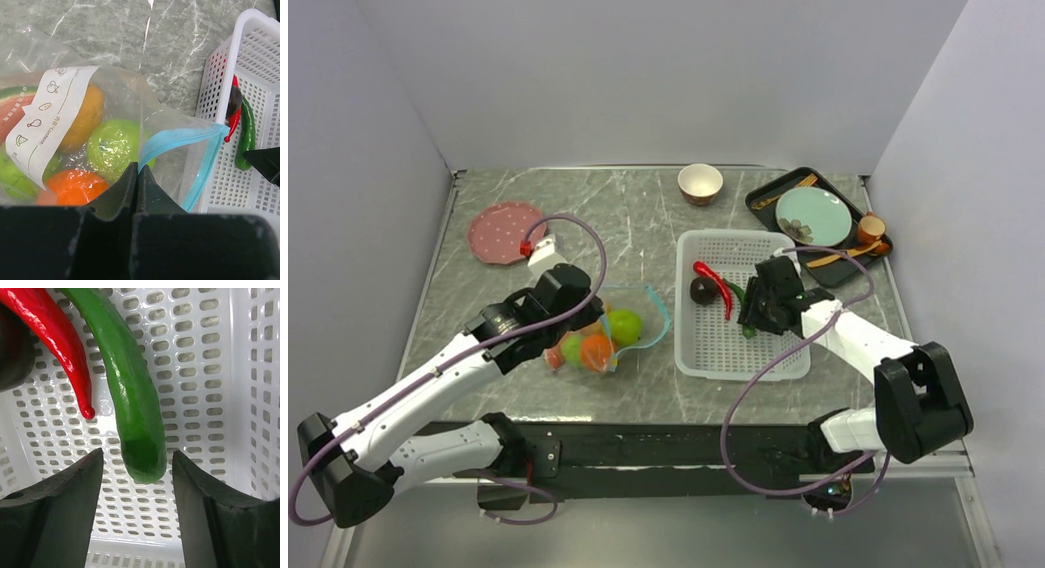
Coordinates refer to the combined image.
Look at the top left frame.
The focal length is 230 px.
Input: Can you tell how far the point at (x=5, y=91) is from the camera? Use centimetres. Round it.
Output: 26cm
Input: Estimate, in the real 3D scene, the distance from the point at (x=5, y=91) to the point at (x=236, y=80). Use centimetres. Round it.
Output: 36cm
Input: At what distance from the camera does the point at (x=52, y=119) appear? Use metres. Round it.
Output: 0.21m
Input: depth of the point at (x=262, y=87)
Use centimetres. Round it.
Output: 47cm
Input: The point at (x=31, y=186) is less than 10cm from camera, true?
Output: No
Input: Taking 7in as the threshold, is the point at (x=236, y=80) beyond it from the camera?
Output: Yes
